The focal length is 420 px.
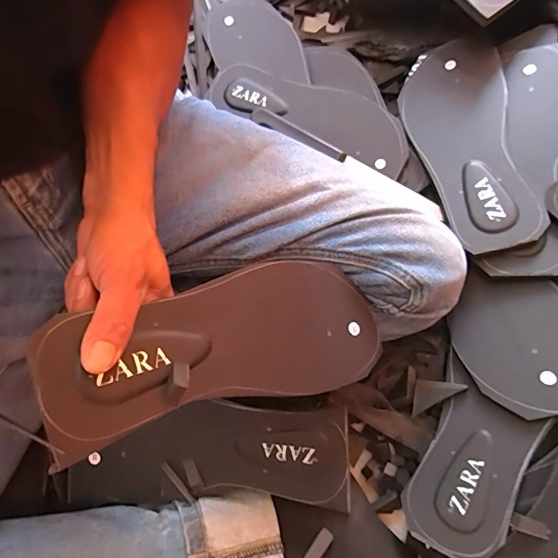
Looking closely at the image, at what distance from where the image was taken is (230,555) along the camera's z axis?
1.085ft

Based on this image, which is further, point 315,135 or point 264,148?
point 315,135

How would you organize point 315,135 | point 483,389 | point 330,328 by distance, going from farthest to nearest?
1. point 315,135
2. point 483,389
3. point 330,328

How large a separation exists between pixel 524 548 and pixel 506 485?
0.043 metres

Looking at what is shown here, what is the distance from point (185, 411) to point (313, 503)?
0.134m

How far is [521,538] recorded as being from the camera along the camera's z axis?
0.320m

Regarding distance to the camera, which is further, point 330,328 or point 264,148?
point 264,148

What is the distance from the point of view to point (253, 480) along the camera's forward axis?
0.362 meters

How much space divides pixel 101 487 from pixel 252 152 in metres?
0.331

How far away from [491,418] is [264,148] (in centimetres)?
31.0

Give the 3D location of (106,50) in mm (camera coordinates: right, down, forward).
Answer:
(-122, -162, 297)

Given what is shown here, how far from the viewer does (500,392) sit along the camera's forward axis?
0.357 meters

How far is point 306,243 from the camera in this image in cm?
35.4

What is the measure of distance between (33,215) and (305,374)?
24.3cm

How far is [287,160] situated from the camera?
38.2cm

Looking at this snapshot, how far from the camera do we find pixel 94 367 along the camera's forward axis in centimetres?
23.4

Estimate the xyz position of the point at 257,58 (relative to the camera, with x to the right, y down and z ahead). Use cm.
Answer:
(-2.6, -27.0, 51.4)

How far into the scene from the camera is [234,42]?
1.722ft

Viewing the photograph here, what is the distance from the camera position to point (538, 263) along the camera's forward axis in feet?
1.204

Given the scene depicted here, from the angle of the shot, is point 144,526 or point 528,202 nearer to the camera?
point 144,526

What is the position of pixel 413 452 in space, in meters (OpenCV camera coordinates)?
(0.127, 0.165, 0.397)

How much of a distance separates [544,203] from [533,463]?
0.222 meters

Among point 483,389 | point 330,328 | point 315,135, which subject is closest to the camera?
point 330,328
